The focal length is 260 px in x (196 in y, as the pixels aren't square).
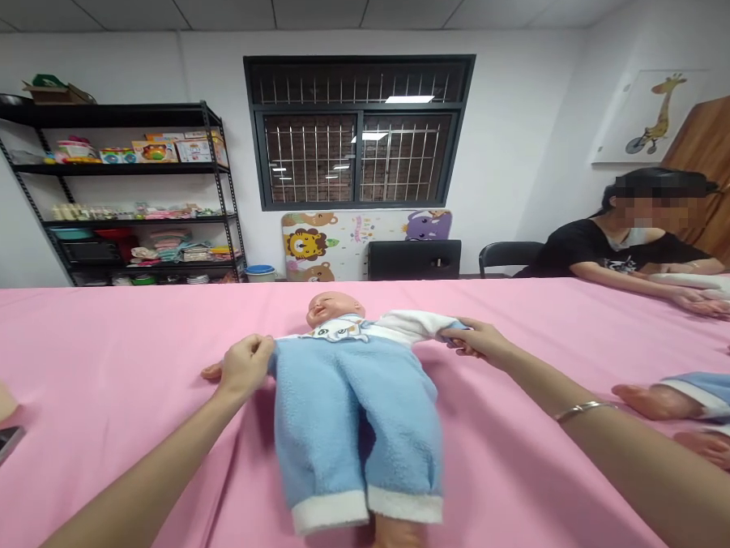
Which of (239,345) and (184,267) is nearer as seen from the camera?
(239,345)

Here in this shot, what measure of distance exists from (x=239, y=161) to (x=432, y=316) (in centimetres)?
234.2

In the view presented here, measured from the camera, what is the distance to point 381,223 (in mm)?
2461

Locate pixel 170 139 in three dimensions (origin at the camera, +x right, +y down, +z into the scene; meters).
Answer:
(-1.374, -1.276, 1.636)

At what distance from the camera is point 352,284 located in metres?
0.903

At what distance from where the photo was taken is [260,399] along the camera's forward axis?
332 millimetres

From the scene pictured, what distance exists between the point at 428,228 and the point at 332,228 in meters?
0.937

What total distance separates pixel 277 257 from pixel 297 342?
2074mm

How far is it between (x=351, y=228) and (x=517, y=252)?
1.288 meters

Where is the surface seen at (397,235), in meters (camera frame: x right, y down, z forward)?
(0.282, -0.470, 2.523)

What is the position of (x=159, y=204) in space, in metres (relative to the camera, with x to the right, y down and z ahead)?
(-1.736, -0.792, 1.927)

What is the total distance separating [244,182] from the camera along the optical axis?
6.693 ft

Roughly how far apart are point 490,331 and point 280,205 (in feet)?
7.373

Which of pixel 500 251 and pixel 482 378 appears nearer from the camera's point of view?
pixel 482 378

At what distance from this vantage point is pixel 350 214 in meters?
2.315

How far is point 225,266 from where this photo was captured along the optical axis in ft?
6.864

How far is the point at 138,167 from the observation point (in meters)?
1.720

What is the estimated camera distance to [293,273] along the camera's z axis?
2.399m

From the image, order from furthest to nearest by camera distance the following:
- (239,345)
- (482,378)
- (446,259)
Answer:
(446,259) > (482,378) > (239,345)

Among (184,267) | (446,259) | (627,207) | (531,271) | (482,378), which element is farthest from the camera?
(446,259)

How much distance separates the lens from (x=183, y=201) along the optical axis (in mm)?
1926

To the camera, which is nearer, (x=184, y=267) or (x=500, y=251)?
(x=500, y=251)

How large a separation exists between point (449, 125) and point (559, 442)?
2.673 m
